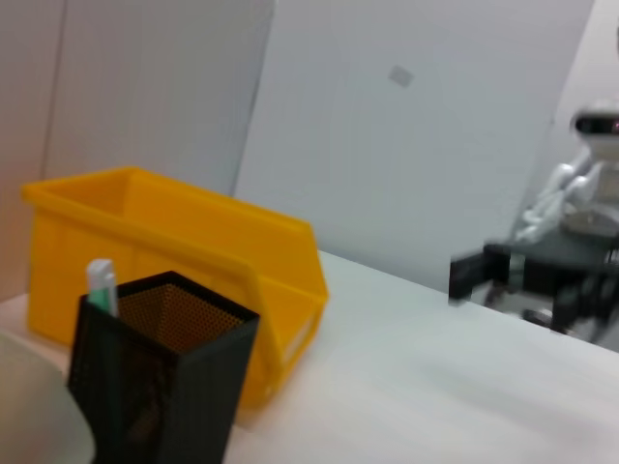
Q1. Depth difference? the spot at pixel (549,155) vs. the spot at pixel (396,189). Answer in cm. Format: JSON
A1. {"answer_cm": 158.4}

Q2. Given the spot at pixel (336,436) and the spot at pixel (399,211), return the one farther from the camera. Format: JSON
A2. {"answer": "spot at pixel (399,211)"}

Q3. How far away does the spot at pixel (409,443) sit from the point where this was shot in cm? Format: JSON
A3. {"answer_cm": 45.0}

Q4. Depth estimate for the spot at pixel (220,311), please. Answer in cm. Format: JSON
A4. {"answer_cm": 35.4}

Q5. How much distance separates the camera from the spot at pixel (31,378) in cm? Format: JSON
A5. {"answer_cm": 33.3}

Q6. How far is the spot at pixel (549,155) away from the spot at pixel (409,443) in cm? Format: JSON
A6. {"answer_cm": 222.0}

Q7. Distance between the spot at pixel (336,436) and the spot at pixel (396,189) please
Answer in cm. Format: JSON
A7. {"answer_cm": 45.9}

